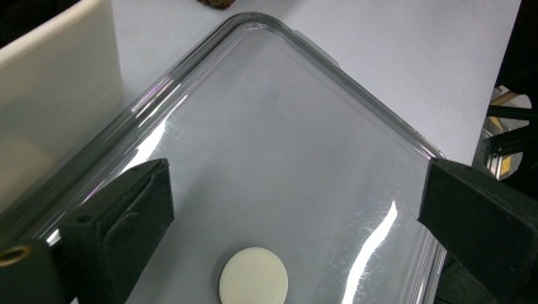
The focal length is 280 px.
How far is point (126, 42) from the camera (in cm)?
15.5
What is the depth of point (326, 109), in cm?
18.9
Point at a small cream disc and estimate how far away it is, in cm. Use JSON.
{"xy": [253, 284], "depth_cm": 13.4}
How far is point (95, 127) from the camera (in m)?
0.134
